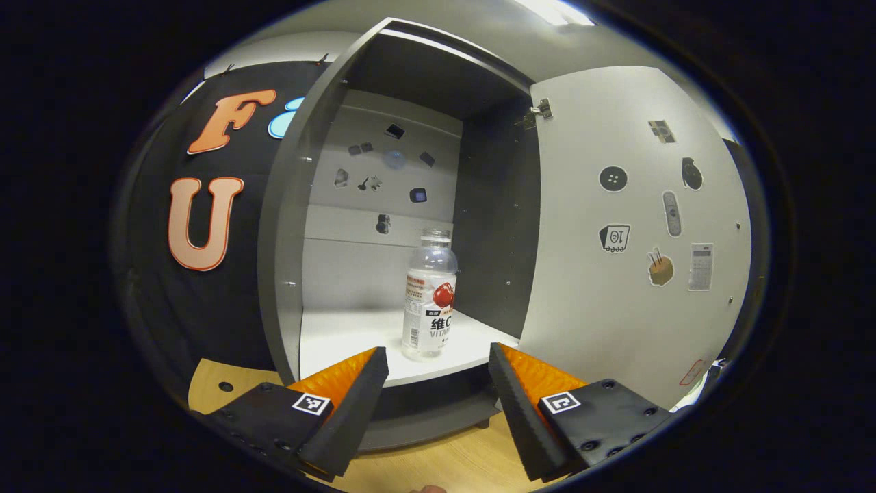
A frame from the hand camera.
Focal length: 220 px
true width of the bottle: 2.2 inches
